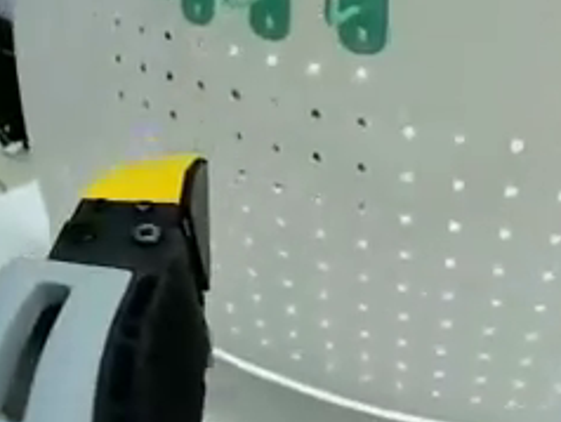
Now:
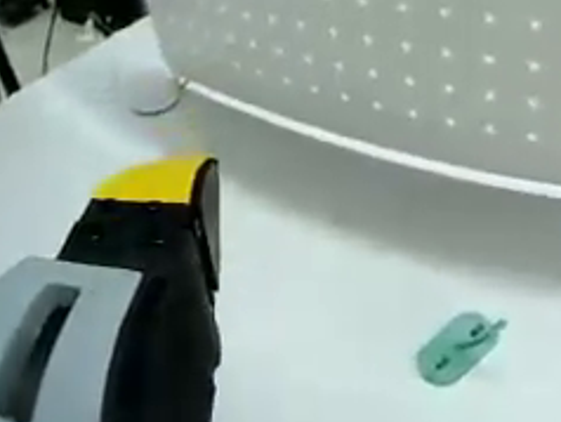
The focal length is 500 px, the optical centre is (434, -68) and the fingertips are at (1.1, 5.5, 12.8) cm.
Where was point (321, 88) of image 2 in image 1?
[236, 306]
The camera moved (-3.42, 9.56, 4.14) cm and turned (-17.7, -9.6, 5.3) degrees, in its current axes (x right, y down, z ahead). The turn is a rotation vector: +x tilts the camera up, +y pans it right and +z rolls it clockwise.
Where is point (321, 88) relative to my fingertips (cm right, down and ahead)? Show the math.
Match in image 1: (236, 306)
Lens distortion: too large to triangulate
Depth by eye ≈ 33.3 cm
Right of the camera ≈ -7.9 cm
Down from the camera ≈ 10.9 cm
Offset = (right, down, depth) − fingertips = (-7.9, 10.9, 33.3) − (1.1, 5.5, 12.8) = (-9.0, 5.4, 20.5) cm
Between the fingers? no
